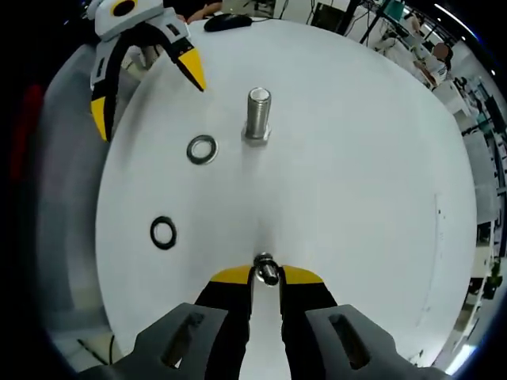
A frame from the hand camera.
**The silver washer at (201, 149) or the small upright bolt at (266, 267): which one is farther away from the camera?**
The silver washer lies farther out.

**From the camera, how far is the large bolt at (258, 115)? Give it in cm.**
It's about 13.2 cm away.

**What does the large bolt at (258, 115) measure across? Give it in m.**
It measures about 0.018 m.

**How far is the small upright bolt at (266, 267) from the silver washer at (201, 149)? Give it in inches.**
Roughly 5.4 in.

